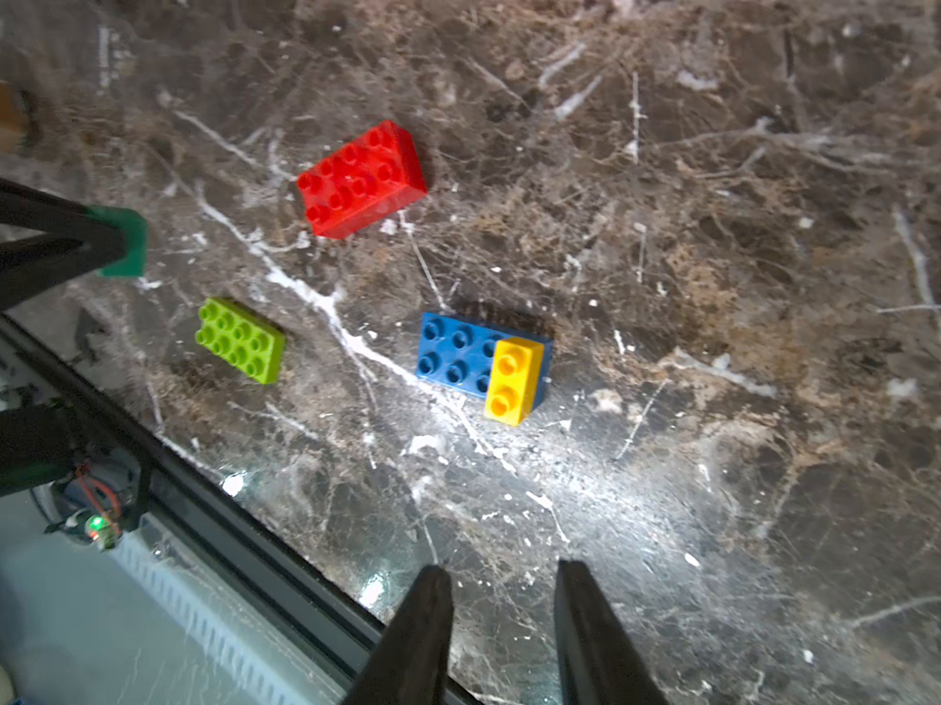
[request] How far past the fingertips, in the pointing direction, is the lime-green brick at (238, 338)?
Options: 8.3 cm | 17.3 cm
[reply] 17.3 cm
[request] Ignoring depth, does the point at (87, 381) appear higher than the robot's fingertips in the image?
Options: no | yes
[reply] yes
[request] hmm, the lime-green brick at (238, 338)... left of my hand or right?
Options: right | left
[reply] left
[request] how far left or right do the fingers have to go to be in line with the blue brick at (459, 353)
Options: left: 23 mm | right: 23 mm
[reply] left: 23 mm
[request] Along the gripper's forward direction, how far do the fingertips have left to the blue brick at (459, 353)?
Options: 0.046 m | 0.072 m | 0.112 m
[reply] 0.112 m
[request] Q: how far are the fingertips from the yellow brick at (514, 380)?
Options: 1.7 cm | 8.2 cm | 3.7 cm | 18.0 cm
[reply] 8.2 cm
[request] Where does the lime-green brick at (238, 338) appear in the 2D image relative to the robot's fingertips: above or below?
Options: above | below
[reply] above
